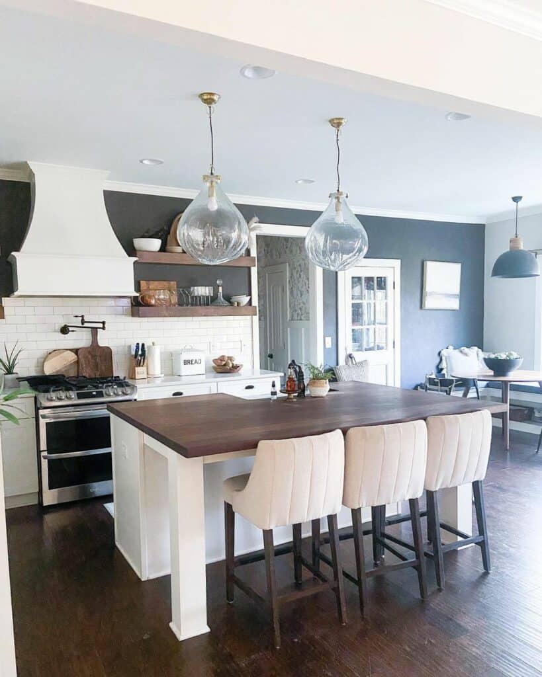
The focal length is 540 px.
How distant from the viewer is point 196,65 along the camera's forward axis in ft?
8.70

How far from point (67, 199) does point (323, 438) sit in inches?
126

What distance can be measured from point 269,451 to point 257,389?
291 centimetres

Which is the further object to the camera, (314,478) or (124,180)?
(124,180)

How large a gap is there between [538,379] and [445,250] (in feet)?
7.27

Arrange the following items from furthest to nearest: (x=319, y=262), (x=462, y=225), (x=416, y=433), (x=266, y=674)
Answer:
1. (x=462, y=225)
2. (x=319, y=262)
3. (x=416, y=433)
4. (x=266, y=674)

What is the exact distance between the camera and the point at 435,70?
213 centimetres

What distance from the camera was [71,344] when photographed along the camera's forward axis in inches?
189

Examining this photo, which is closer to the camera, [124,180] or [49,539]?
[49,539]

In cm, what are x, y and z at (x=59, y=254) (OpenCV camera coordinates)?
(-169, -67, 433)

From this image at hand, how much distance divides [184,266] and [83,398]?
69.2 inches

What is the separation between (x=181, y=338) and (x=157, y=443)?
2.76 metres

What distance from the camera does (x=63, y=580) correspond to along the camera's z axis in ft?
9.85

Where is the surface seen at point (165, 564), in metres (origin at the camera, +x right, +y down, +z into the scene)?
(-0.58, 1.26, 3.01)

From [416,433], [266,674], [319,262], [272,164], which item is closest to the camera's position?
[266,674]

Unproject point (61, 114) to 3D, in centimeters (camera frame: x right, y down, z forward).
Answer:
(-126, -135, 327)

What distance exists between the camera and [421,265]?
689 centimetres

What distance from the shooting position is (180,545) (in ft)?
7.88

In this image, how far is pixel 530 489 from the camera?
171 inches

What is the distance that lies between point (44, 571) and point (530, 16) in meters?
3.70

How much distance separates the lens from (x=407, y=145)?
13.1 feet

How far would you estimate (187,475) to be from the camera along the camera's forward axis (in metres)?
2.41

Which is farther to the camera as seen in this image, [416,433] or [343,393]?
[343,393]
